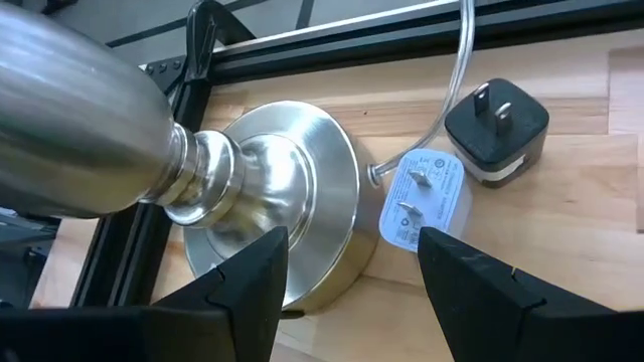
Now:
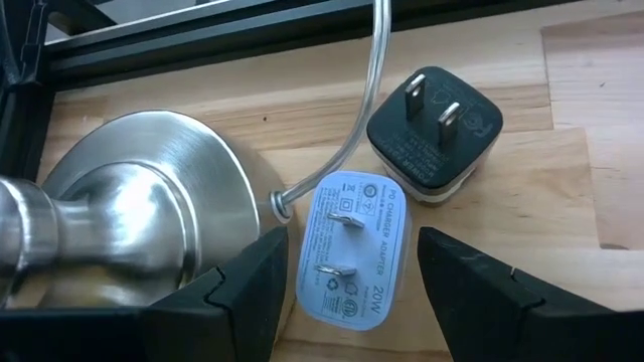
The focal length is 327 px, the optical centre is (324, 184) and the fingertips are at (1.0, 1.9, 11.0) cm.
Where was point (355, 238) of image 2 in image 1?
[425, 192]
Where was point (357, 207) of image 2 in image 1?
[429, 173]
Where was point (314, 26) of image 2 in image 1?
[411, 45]
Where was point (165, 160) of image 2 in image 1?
[297, 135]
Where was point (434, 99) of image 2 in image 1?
[497, 101]
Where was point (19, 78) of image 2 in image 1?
[197, 75]
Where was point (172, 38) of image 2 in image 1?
[302, 51]
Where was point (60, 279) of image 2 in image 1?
[241, 200]
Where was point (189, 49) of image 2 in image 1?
[313, 59]
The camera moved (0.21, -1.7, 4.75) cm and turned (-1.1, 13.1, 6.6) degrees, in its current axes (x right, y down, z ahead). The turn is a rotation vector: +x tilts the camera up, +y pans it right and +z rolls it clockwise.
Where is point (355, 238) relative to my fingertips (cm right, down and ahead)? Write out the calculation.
Same point in image 1: (425, 192)
Lens distortion: small
With the camera's turn undone = (425, 192) rotated by (1.1, -13.1, -6.6) degrees = (347, 179)
Parallax in y = 179 - 238 = -59 px
Pixels from centre = 179 - 184 = -5 px
Depth = (focal length × move down - pixels from centre × move ahead) / parallax = (327 × (-1.7) - (-5) × 4.75) / (-59) = (-555.9 - (-23.75)) / (-59) = -532.15 / (-59) = 9.0 cm
Right of the camera = (x - centre x) × depth / focal length = (355 - 324) × 9.0 / 327 = 0.9 cm
Down from the camera = (y - centre y) × depth / focal length = (238 - 184) × 9.0 / 327 = 1.5 cm
Offset = (right, down, depth) - fingertips = (0.9, 1.5, 9.0) - (1.0, 1.9, 11.0) = (-0.1, -0.4, -2.0) cm
Between the fingers? maybe
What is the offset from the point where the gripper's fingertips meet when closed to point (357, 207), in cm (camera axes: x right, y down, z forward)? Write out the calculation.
Same point in image 1: (429, 173)
Lens distortion: small
With the camera's turn undone = (429, 173) rotated by (1.1, -13.1, -6.6) degrees = (349, 160)
Parallax in y = 160 - 207 = -47 px
Pixels from centre = 160 - 184 = -24 px
Depth = (focal length × move down - pixels from centre × move ahead) / parallax = (327 × (-1.7) - (-24) × 4.75) / (-47) = (-555.9 - (-114)) / (-47) = -441.9 / (-47) = 9.4 cm
Right of the camera = (x - centre x) × depth / focal length = (357 - 324) × 9.4 / 327 = 0.9 cm
Down from the camera = (y - centre y) × depth / focal length = (207 - 184) × 9.4 / 327 = 0.7 cm
Offset = (right, down, depth) - fingertips = (0.9, 0.7, 9.4) - (1.0, 1.9, 11.0) = (-0.1, -1.2, -1.6) cm
Between the fingers? maybe
